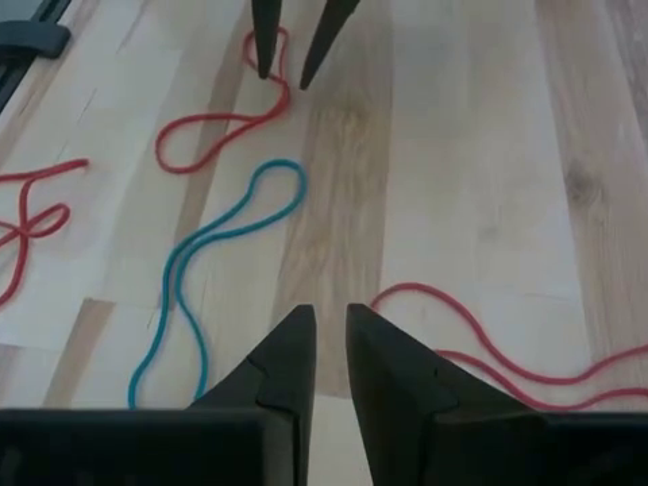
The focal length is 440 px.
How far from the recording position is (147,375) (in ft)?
0.586

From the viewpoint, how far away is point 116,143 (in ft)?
0.784

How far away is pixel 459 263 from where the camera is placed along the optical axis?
206 mm

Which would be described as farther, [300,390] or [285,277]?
[285,277]

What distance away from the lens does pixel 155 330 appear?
0.617 ft

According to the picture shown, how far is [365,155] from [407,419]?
0.183 metres

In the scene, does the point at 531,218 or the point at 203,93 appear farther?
the point at 203,93

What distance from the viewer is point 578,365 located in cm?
18.5

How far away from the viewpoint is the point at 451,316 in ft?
0.636

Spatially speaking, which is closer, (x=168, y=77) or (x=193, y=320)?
(x=193, y=320)

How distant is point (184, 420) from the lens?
0.034 metres

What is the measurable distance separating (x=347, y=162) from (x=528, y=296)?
0.107 meters

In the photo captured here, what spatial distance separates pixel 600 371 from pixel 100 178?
25.1 cm

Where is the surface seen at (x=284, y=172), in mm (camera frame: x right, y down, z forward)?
(-21, -37, 230)

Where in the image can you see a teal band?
[181,254]

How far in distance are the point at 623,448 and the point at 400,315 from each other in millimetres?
157

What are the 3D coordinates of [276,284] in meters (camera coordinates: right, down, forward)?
(-0.022, 0.019, 0.200)

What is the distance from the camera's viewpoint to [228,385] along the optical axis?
64 mm
